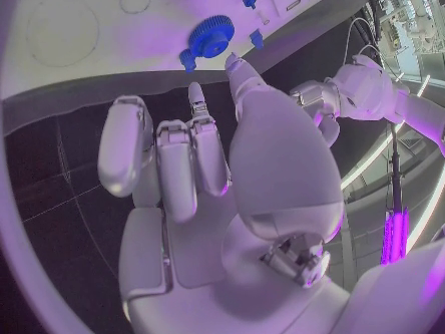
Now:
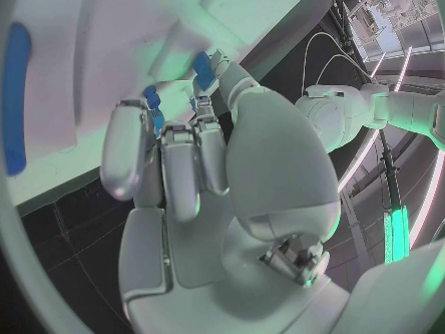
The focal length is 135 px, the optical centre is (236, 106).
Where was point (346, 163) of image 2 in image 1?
[350, 166]
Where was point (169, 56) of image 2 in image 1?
out of view
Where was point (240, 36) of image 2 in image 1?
out of view
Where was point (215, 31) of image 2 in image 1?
out of view
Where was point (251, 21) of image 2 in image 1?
out of view
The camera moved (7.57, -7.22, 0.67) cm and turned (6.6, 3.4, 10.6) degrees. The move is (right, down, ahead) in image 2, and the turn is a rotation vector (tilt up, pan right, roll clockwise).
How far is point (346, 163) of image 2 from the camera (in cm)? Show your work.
Match in image 1: (350, 166)
Lens distortion: too large to triangulate
Estimated depth ≈ 102.6 cm
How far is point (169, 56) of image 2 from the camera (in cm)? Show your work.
Match in image 1: out of view, so can't triangulate
Estimated depth ≈ 10.5 cm
